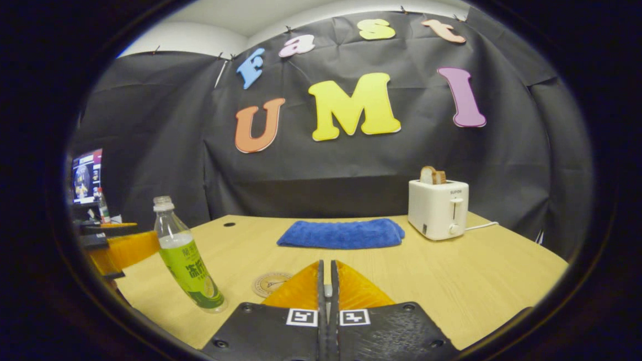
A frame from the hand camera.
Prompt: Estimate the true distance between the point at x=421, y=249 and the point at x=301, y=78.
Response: Estimated: 0.933 metres.

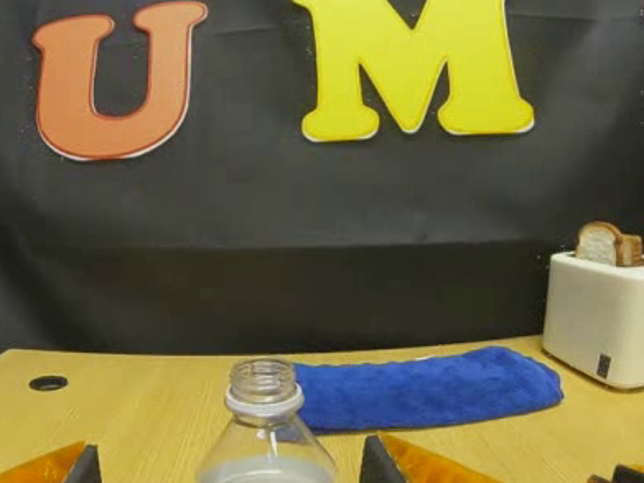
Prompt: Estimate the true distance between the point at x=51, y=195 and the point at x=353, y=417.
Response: Estimated: 0.524 metres.

